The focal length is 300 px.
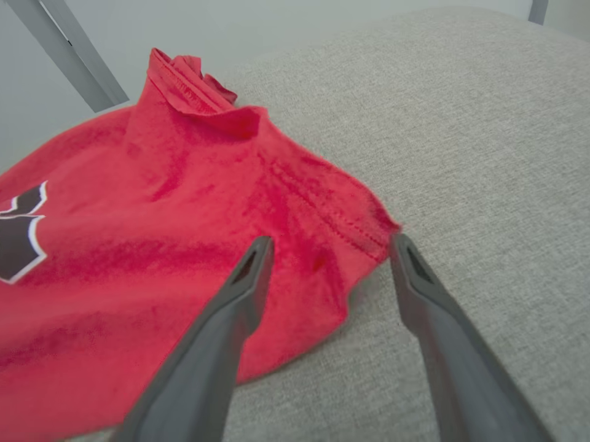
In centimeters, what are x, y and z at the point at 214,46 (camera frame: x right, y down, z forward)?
(-14.9, -32.4, 56.9)

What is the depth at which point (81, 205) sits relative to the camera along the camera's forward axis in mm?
172

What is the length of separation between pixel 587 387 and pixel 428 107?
162 millimetres

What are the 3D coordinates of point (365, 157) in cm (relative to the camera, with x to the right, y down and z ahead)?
(4.0, -3.6, 16.8)

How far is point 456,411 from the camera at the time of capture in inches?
2.27

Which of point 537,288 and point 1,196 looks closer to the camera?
point 537,288

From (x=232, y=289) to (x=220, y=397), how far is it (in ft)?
0.09

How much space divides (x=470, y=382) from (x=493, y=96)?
19.0 cm

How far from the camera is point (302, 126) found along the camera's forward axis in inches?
7.92

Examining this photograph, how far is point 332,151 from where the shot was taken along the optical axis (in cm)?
17.7

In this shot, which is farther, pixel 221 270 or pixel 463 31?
pixel 463 31

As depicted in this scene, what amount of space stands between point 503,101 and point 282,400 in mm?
205

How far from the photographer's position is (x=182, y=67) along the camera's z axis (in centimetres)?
21.0

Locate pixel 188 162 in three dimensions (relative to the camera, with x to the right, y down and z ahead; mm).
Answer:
(-62, -34, 183)

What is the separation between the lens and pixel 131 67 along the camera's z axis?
1.843ft

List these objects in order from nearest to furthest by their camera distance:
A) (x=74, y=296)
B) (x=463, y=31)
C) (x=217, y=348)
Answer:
(x=217, y=348) < (x=74, y=296) < (x=463, y=31)

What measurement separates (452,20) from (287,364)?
13.46 inches

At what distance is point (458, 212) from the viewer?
0.13 metres

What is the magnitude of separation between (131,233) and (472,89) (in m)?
0.22

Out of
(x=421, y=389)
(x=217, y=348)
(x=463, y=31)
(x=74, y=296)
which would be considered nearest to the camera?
(x=217, y=348)

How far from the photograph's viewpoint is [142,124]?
197 millimetres

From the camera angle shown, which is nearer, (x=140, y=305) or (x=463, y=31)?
(x=140, y=305)

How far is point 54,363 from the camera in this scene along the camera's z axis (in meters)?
0.12
